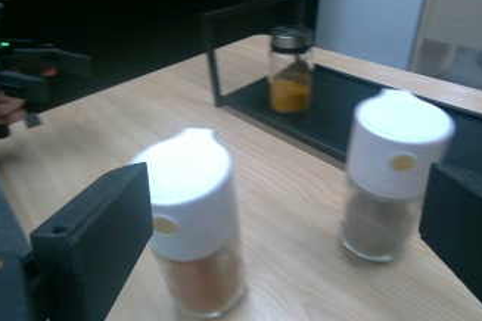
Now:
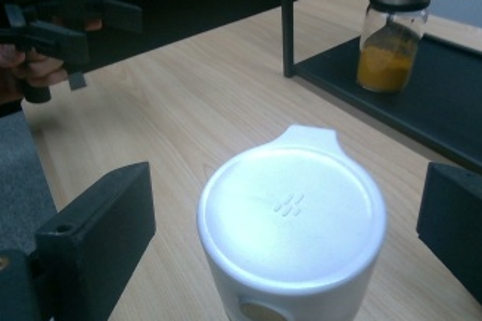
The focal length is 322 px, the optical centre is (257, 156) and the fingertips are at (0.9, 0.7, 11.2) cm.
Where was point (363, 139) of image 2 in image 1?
[274, 149]
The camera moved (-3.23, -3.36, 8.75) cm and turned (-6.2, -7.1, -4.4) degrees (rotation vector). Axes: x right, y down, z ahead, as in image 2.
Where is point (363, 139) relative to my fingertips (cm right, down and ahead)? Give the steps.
Same point in image 1: (274, 149)
Lens distortion: small
Corrected for the turn = (274, 149) rotated by (6.2, 7.1, 4.4) degrees = (317, 116)
Shift in x = 317 - 363 = -46 px
Pixels from centre = 317 - 257 = 60 px
Depth = (focal length * move right - pixels from centre * move ahead) / shift = (322 * (-3.23) - 60 * 8.75) / (-46) = (-1040.06 - 525) / (-46) = -1565.06 / (-46) = 34.0 cm
Right of the camera = (x - centre x) * depth / focal length = (363 - 257) * 34.0 / 322 = 11.2 cm
Down from the camera = (y - centre y) * depth / focal length = (139 - 156) * 34.0 / 322 = -1.8 cm
Offset = (right, down, depth) - fingertips = (11.2, -1.8, 34.0) - (0.9, 0.7, 11.2) = (10.3, -2.5, 22.8) cm
Between the fingers? no
